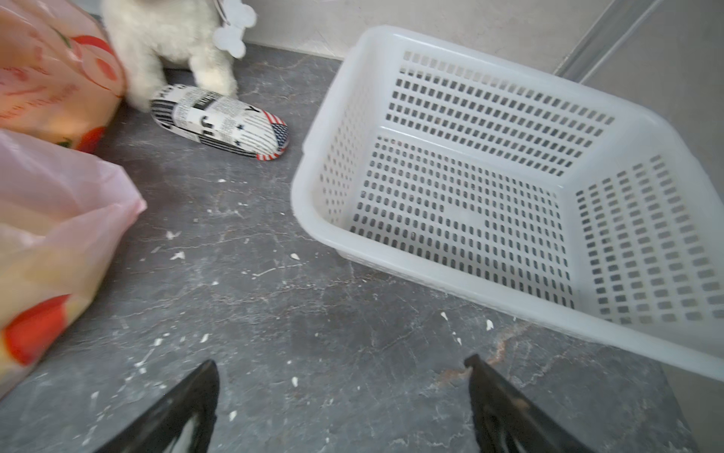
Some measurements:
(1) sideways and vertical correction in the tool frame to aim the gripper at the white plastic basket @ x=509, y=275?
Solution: right 0.174m / down 0.080m
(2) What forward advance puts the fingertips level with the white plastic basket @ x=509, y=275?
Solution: 0.165m
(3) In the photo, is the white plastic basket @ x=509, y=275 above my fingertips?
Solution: yes
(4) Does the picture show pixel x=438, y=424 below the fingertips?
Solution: yes
